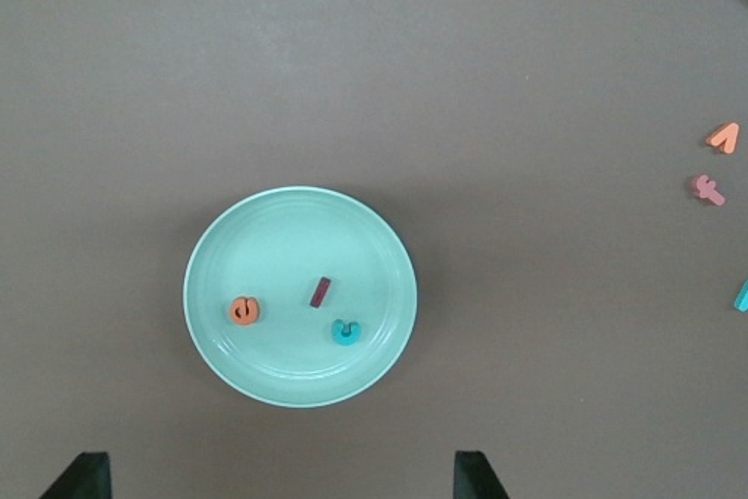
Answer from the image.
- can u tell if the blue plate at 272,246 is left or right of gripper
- left
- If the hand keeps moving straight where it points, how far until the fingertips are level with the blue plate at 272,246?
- 341 mm
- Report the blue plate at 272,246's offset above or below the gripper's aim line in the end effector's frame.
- up by 31 mm
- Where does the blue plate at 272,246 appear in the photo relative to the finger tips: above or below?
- above
